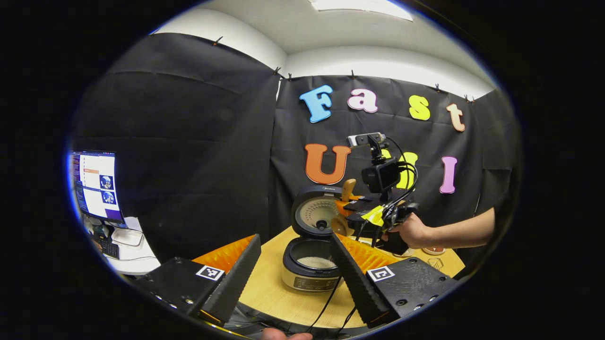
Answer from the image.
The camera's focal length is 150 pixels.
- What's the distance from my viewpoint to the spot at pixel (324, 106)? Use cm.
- 98.6 centimetres.
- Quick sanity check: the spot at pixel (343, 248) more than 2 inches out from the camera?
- Yes.
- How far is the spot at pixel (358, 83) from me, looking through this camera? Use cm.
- 89.0 centimetres.
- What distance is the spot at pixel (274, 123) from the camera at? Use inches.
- 41.6 inches.
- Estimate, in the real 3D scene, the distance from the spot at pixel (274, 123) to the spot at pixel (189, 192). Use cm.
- 79.0 centimetres.
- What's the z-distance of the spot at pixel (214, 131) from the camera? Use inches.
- 28.1 inches.
